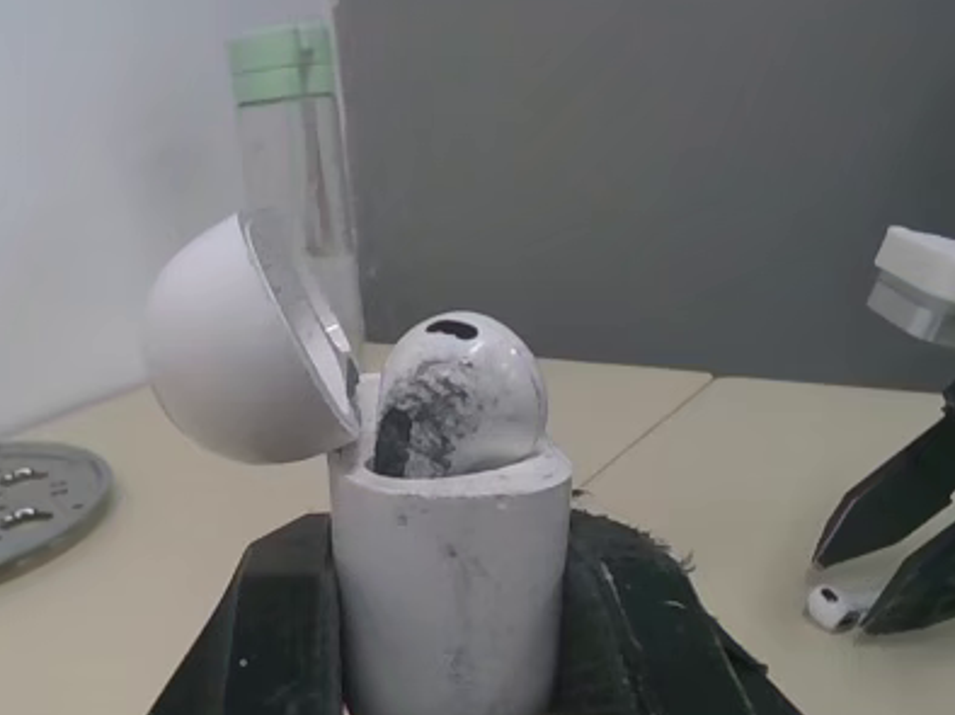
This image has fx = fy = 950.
If you measured the lid located at <287, 61> with a tape, what would you get along its longest side? (Unit: centimeters) Just the number.
7.3
Would a ruler show the lid located at <287, 61> as wider than 6 cm?
no
To pick up the earbud located at <464, 393>, how wide is it across? (Unit: centimeters) Just the number.
1.4
